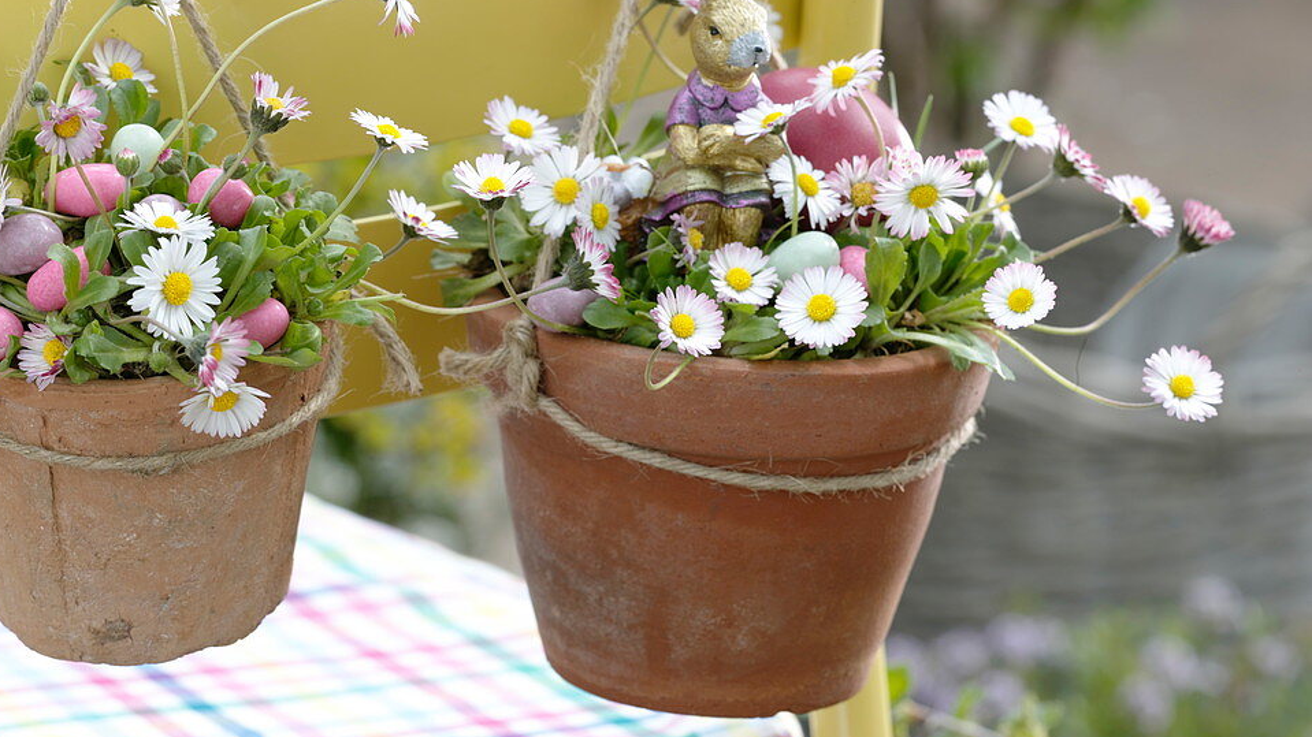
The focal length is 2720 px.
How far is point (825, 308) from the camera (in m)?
0.697
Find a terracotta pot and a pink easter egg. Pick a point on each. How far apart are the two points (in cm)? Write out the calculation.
Terracotta pot: at (723, 546), depth ≈ 73.5 cm
Pink easter egg: at (832, 123), depth ≈ 75.9 cm
Offset across the image ≈ 11.9 cm
Depth offset = 75.9 - 73.5 = 2.4 cm
Distance = sqrt(offset across the image^2 + depth offset^2) = sqrt(11.9^2 + 2.4^2) = 12.1 cm
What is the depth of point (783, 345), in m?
0.710
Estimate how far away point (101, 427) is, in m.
0.685
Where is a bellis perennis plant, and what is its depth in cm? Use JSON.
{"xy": [810, 242], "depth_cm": 71.5}
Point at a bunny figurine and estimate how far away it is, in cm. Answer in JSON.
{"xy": [720, 93], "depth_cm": 74.0}
